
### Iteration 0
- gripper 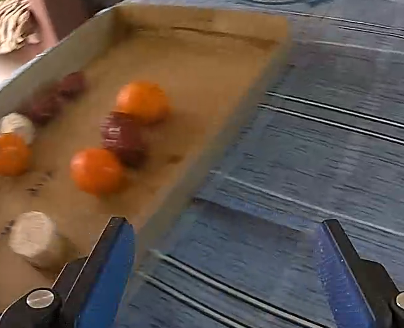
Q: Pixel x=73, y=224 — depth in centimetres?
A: Approximately 23.1 cm
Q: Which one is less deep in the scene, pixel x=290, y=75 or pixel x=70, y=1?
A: Pixel x=290, y=75

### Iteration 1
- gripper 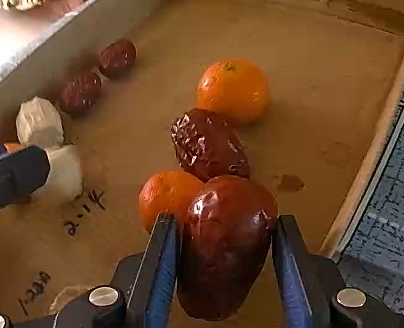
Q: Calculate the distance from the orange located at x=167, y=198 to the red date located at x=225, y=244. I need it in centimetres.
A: Approximately 4.4 cm
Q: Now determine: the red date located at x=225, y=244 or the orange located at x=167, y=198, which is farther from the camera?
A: The orange
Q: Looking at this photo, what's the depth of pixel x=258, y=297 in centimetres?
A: Approximately 14.2 cm
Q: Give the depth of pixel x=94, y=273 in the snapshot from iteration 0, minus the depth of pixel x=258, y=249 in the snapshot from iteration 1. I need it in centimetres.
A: -2.2 cm
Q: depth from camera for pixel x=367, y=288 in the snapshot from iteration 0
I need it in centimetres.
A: Approximately 7.9 cm
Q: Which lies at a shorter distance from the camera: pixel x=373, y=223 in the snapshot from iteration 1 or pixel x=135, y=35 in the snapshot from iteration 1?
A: Pixel x=373, y=223 in the snapshot from iteration 1
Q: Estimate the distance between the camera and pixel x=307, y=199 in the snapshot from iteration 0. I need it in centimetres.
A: Approximately 21.7 cm
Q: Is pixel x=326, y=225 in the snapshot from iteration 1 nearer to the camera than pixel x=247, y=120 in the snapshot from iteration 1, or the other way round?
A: Pixel x=326, y=225 in the snapshot from iteration 1
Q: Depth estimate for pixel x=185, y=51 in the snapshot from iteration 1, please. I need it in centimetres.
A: Approximately 24.1 cm
